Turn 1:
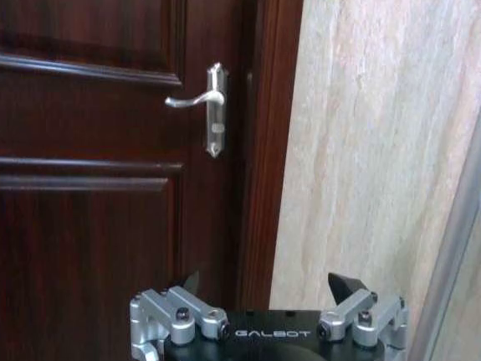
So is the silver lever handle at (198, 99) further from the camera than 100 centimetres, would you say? no
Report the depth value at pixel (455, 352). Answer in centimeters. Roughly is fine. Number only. 71
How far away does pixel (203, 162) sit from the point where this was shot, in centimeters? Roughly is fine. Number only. 61
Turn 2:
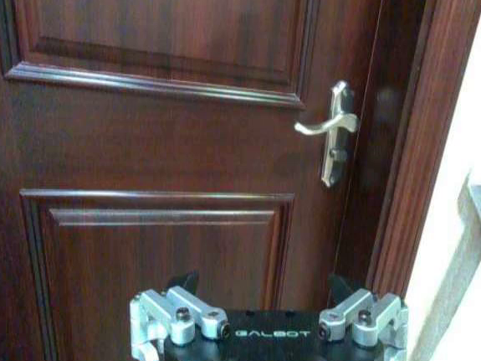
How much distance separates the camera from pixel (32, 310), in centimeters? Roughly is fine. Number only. 46
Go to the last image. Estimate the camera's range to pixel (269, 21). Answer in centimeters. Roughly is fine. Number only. 42
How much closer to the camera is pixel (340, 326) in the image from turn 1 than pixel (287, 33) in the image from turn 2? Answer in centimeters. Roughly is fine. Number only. 31
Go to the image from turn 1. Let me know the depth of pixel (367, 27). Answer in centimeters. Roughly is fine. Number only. 50
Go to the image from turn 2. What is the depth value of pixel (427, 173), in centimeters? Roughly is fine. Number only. 42
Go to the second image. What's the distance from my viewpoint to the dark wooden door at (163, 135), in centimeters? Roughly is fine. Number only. 44
